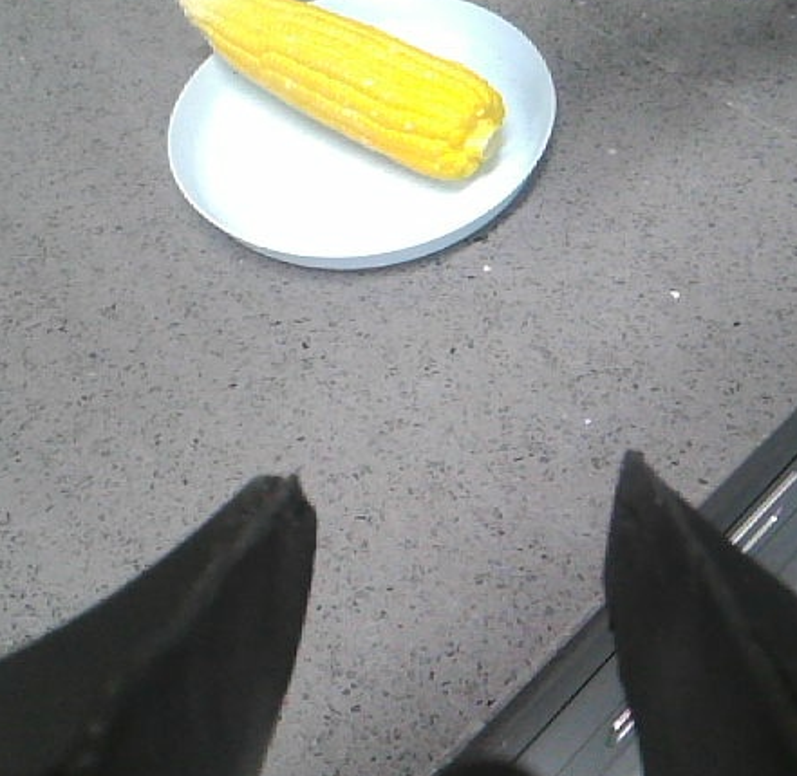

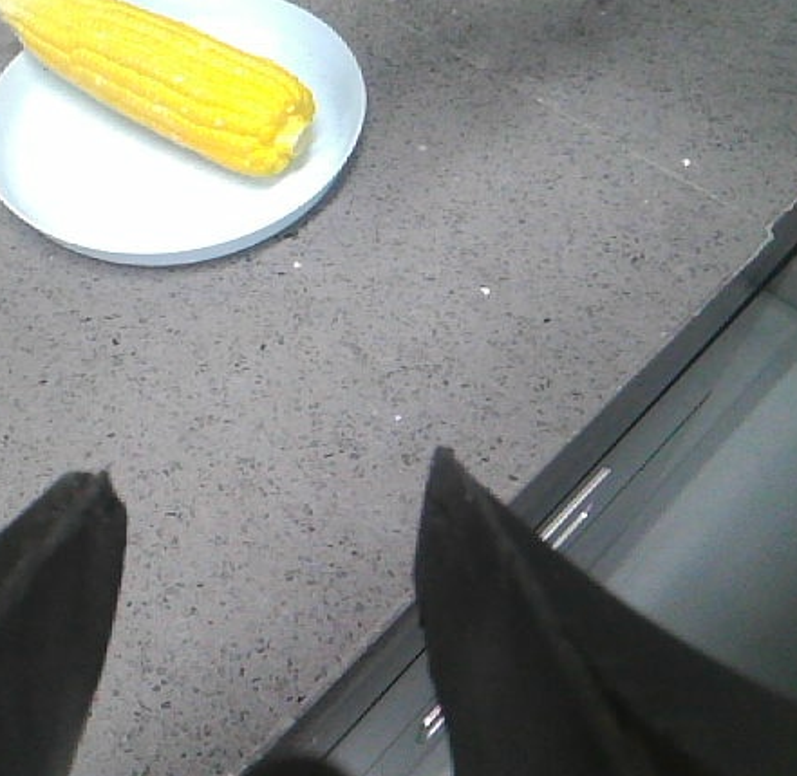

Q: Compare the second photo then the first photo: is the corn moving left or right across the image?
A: Right
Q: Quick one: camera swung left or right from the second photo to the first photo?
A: Left
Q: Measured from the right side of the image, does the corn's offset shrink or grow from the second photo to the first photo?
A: Shrink
